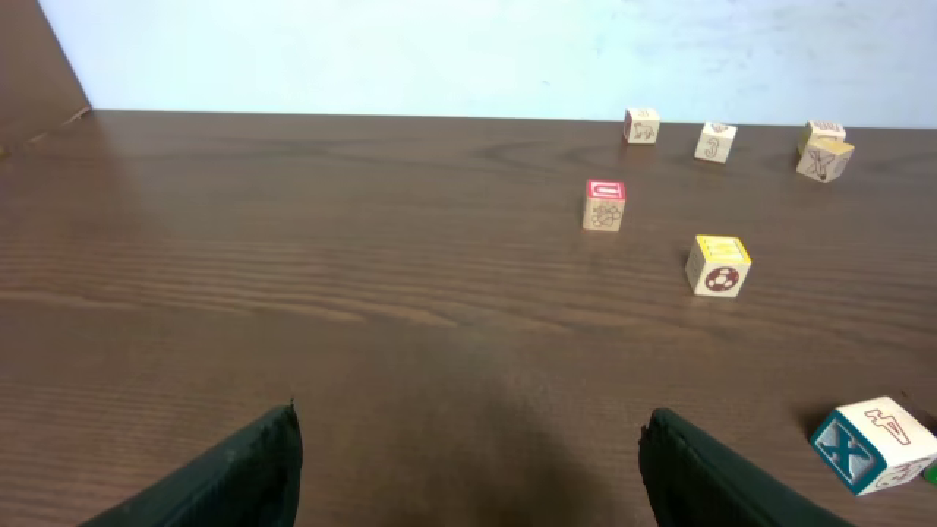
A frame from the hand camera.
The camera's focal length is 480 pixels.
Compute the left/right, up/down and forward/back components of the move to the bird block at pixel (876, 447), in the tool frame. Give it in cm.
right 17.6 / down 8.9 / forward 7.9
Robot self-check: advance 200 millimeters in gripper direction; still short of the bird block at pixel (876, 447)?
no
